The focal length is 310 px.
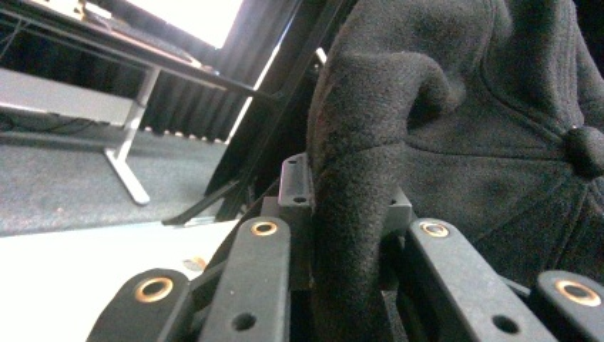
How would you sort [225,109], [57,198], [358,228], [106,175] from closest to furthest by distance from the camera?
[358,228], [57,198], [106,175], [225,109]

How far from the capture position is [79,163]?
156.6 cm

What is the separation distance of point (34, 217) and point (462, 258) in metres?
1.528

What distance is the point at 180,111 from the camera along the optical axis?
7.728ft

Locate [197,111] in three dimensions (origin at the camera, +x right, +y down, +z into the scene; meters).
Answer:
(-0.836, -0.474, 2.462)

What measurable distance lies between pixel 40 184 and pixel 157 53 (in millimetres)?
843

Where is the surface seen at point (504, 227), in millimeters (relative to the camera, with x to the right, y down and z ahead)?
(112, 31, 169)

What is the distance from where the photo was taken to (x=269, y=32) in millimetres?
2193

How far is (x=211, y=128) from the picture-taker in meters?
2.650

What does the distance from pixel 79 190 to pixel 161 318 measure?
1.681 meters

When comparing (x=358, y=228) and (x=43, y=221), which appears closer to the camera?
(x=358, y=228)

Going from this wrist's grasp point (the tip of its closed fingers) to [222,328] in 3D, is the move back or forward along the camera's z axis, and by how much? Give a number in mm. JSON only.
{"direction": "back", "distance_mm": 66}

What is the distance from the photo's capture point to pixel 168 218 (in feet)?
5.106

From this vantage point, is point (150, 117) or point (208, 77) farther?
point (150, 117)

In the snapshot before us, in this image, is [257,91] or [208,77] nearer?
[208,77]

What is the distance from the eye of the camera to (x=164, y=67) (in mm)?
1039

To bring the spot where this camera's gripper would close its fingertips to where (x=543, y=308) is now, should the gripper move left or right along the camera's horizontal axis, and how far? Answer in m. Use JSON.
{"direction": "right", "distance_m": 0.034}

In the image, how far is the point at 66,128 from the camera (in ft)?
5.803

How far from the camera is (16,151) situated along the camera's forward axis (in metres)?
1.412

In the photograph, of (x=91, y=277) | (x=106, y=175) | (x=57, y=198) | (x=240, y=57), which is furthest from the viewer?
(x=240, y=57)

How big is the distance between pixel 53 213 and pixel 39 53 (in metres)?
0.884

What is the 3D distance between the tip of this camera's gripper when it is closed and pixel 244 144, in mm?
1535

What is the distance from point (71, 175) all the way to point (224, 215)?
738 millimetres

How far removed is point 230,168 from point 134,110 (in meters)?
0.583

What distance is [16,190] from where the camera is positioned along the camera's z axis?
1.228 metres

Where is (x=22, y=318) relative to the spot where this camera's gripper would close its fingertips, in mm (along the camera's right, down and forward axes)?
(-320, 155, 228)

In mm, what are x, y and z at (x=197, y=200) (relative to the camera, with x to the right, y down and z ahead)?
(-624, 172, 1840)
